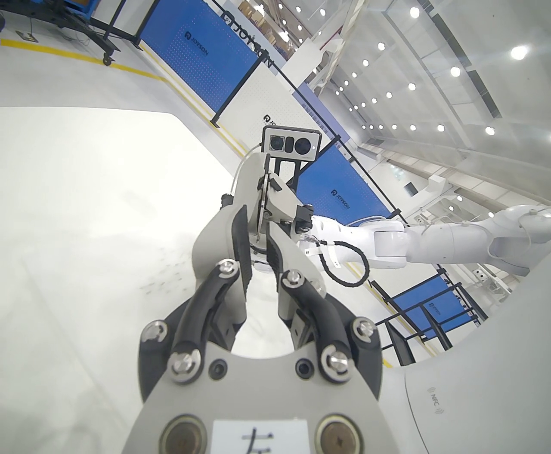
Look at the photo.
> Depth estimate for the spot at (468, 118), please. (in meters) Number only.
4.69
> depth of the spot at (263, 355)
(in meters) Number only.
0.36
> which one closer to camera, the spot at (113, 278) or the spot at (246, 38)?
spot at (113, 278)
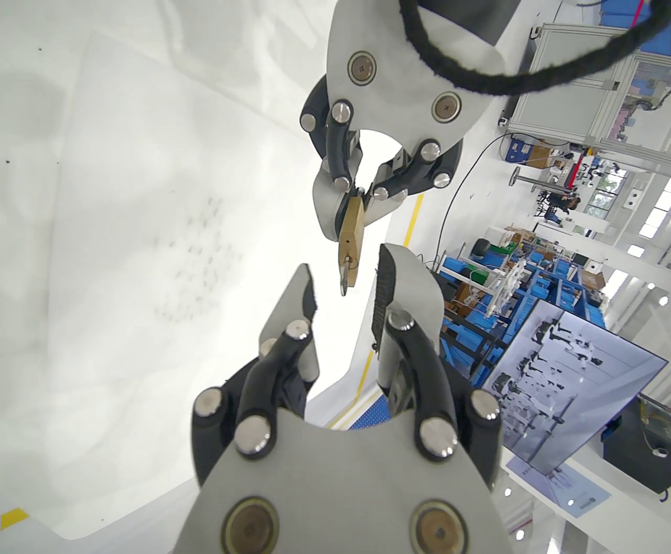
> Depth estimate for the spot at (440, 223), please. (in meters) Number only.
2.59
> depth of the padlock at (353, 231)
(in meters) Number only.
0.13
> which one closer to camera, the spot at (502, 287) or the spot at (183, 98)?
spot at (183, 98)
